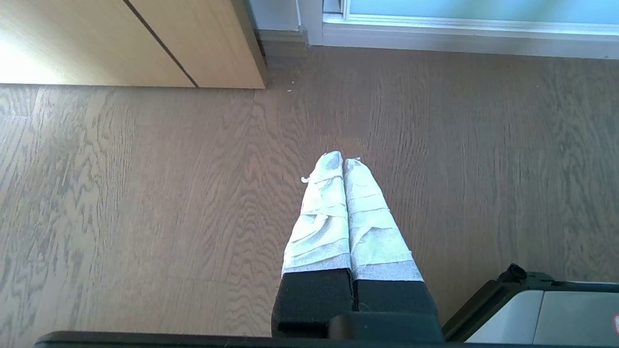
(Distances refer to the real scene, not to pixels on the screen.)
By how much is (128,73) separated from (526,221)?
867 mm

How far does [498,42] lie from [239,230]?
0.683 metres

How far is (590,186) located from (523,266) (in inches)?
8.78

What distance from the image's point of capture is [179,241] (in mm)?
646

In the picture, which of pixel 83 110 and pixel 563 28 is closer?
pixel 563 28

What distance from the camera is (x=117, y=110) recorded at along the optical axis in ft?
2.337

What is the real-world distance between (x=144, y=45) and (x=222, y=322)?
0.531 m

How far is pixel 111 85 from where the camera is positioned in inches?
27.91

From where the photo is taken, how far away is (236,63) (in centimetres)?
60.2

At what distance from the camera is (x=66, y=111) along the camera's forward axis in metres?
0.716

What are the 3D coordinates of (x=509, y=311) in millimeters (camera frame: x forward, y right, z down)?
(367, 233, 154)

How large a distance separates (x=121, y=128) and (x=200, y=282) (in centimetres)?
38.4

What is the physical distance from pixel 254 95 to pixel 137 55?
0.236 meters

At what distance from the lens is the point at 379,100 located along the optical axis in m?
0.700

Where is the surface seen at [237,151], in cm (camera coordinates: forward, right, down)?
(68.4, -15.5, -6.1)

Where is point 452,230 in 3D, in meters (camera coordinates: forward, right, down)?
(0.635, 0.288, 0.103)

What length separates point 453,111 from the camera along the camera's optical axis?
68.9 cm

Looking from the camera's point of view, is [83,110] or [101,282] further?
[83,110]

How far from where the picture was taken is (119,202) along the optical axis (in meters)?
0.669

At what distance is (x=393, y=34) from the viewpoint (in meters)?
0.685

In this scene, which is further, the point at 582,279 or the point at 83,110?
the point at 83,110
